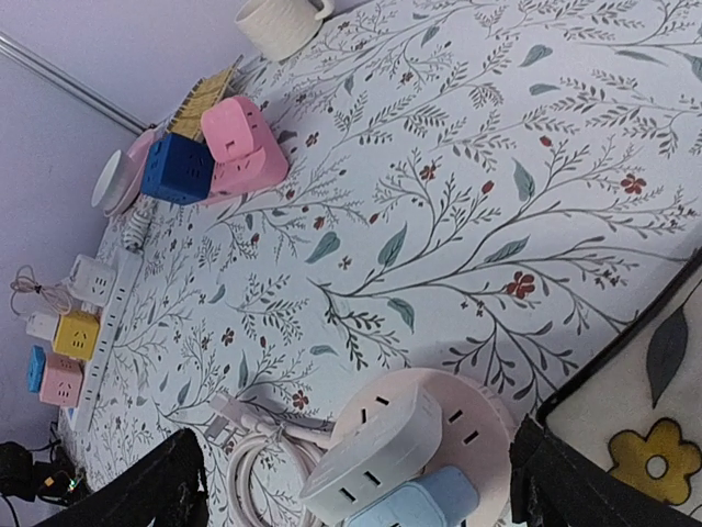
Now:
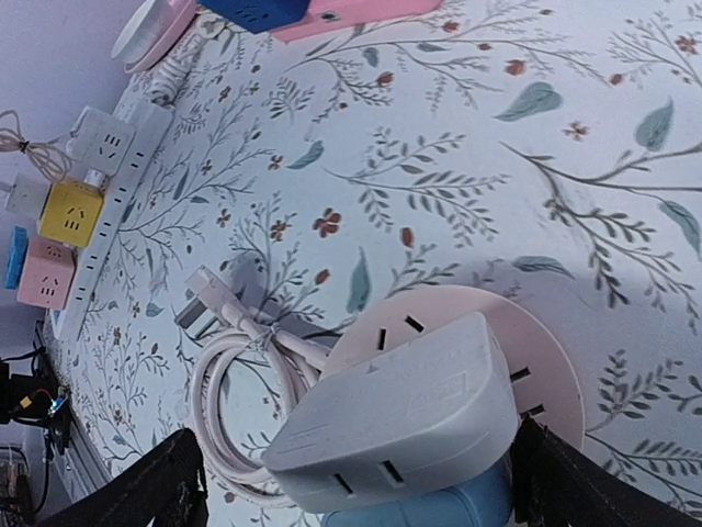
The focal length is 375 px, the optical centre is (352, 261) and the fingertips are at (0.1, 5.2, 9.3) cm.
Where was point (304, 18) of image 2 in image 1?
[209, 195]
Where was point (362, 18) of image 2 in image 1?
[245, 189]
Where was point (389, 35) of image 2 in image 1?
[259, 203]
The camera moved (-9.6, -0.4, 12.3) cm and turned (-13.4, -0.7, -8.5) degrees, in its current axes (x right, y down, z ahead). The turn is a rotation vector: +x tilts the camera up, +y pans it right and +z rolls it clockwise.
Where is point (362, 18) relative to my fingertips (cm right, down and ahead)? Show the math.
In image 1: (245, 189)
Lens distortion: too large to triangulate
Depth ≈ 22.0 cm
Right of the camera ≈ 0.7 cm
Down from the camera ≈ -16.7 cm
From the fingertips = (right, down, depth) − fingertips = (0.7, -16.7, 22.0) − (0.1, 5.2, 9.3) = (0.6, -21.9, 12.7) cm
If I closed now, would that point be between the fingertips? no
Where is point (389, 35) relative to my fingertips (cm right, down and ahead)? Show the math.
In image 1: (259, 203)
Lens distortion: too large to triangulate
Depth ≈ 21.2 cm
Right of the camera ≈ 2.4 cm
Down from the camera ≈ -14.6 cm
From the fingertips = (right, down, depth) − fingertips = (2.4, -14.6, 21.2) − (0.1, 5.2, 9.3) = (2.3, -19.8, 11.9) cm
If I closed now, would that point be between the fingertips? no
